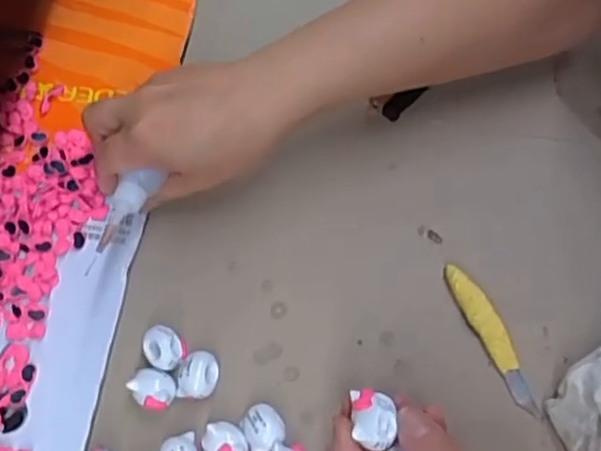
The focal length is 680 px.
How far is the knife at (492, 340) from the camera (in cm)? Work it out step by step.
Opposite edges: (447, 263), (540, 415)
Physical span parallel to the image plane ~ 9.8 cm
Apparent span = sqrt((540 - 447)**2 + (415 - 263)**2) = 178 px
Depth = focal length * physical span / apparent span = 680 * 9.8 / 178 = 37.4 cm
